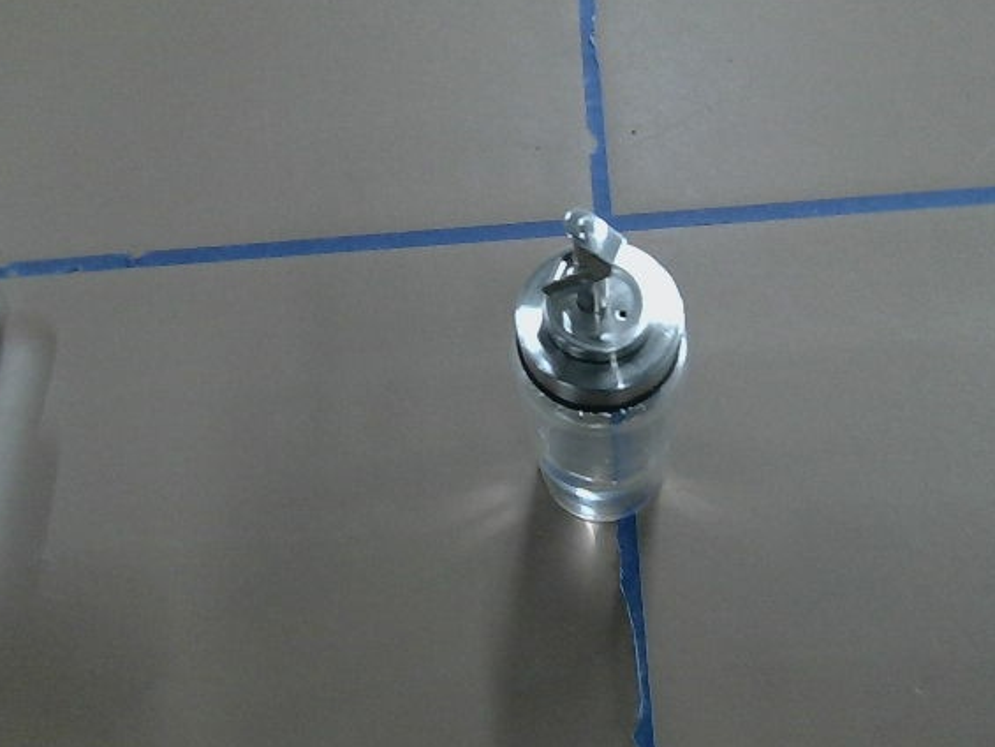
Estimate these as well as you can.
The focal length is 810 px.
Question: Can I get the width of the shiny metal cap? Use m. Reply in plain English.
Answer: Something like 0.052 m.

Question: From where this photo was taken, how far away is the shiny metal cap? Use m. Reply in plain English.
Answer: I'd say 0.238 m.

